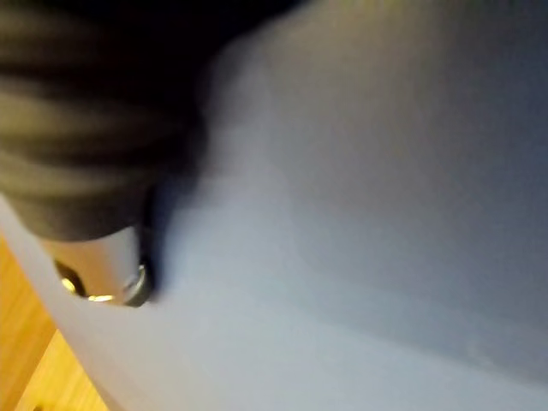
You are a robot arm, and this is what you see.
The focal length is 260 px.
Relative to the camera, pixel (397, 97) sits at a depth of 7 cm.
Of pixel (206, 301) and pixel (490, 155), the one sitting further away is pixel (206, 301).
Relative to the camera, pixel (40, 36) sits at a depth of 4 cm.
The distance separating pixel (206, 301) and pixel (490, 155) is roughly 14 cm.
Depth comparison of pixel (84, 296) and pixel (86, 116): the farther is pixel (84, 296).
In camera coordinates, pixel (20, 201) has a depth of 6 cm.
